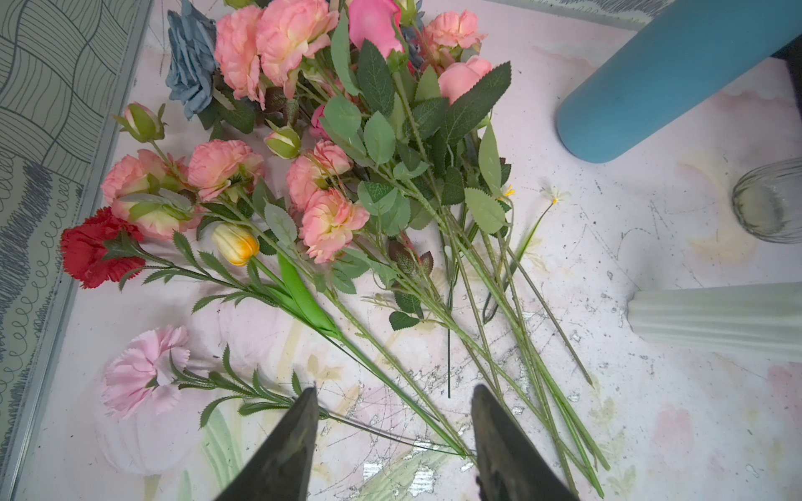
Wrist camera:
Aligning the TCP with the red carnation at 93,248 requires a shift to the left.
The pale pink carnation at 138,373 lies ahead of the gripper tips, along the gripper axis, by 0.097 m.
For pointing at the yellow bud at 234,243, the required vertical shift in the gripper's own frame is down.
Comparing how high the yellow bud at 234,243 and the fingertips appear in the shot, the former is higher.
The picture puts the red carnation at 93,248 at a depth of 0.239 m.
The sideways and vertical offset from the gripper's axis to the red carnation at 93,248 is 0.257 m to the left and 0.023 m down.
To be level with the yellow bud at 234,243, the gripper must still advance 0.178 m.
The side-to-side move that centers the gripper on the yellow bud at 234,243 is 0.153 m to the left.
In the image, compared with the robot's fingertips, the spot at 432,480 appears lower.
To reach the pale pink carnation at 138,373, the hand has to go left.
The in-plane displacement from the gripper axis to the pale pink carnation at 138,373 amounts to 0.209 m to the left and 0.104 m down.
